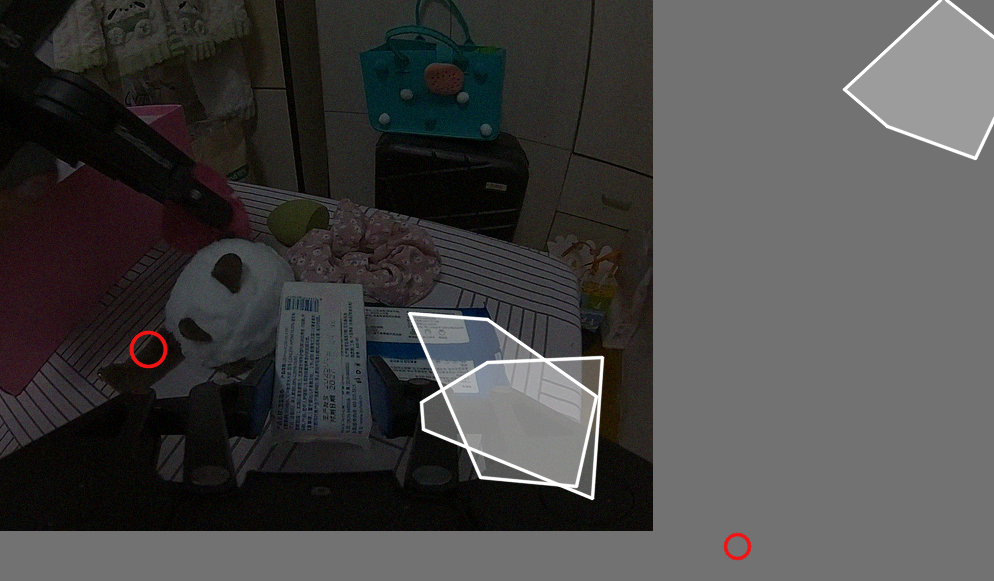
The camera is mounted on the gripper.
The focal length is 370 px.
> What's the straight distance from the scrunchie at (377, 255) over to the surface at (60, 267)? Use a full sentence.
Measured point to point, the scrunchie at (377, 255) and the surface at (60, 267) are 9.4 inches apart.
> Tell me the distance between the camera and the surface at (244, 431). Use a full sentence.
In camera coordinates, the surface at (244, 431) has a depth of 3.7 inches.
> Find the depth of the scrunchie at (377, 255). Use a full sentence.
The range from the camera to the scrunchie at (377, 255) is 10.3 inches.
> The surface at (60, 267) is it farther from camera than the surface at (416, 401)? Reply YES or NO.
YES.
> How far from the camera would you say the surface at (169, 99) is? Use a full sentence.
The camera is separated from the surface at (169, 99) by 49.0 inches.
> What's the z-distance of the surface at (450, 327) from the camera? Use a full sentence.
In camera coordinates, the surface at (450, 327) has a depth of 8.9 inches.
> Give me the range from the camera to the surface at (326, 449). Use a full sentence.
The surface at (326, 449) sits 7.2 inches from the camera.
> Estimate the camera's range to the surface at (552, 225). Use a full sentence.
From the viewpoint of this photo, the surface at (552, 225) is 37.2 inches away.
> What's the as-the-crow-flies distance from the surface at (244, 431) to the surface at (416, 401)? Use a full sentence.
The segment joining the surface at (244, 431) and the surface at (416, 401) has a length of 1.9 inches.
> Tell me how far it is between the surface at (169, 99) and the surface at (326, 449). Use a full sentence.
A string stretched from the surface at (169, 99) to the surface at (326, 449) would measure 55.7 inches.
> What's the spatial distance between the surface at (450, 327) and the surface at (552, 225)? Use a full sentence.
As the crow flies, the surface at (450, 327) to the surface at (552, 225) is 36.7 inches.
